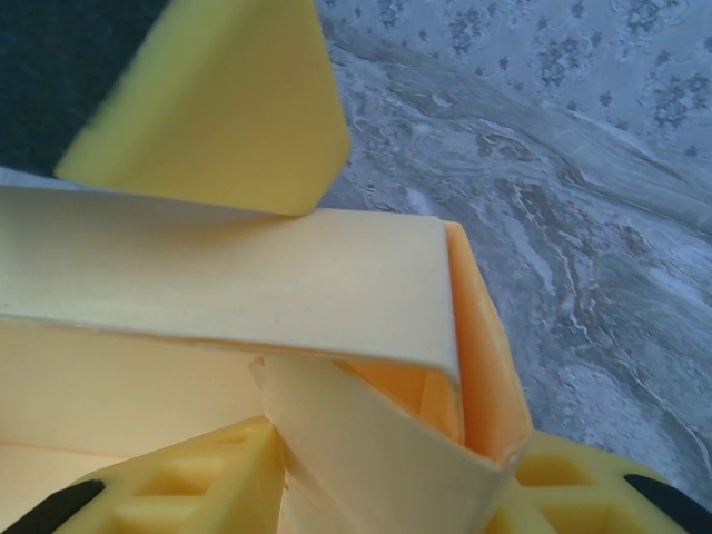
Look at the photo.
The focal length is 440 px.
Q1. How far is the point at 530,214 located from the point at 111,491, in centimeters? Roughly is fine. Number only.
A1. 28

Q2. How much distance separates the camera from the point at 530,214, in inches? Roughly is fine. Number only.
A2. 11

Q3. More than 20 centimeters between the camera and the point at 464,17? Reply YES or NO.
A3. YES.

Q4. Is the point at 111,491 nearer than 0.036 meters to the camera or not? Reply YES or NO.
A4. NO.

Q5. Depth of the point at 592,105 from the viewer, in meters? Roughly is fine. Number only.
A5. 0.43

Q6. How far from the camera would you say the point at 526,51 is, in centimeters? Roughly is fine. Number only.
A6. 45

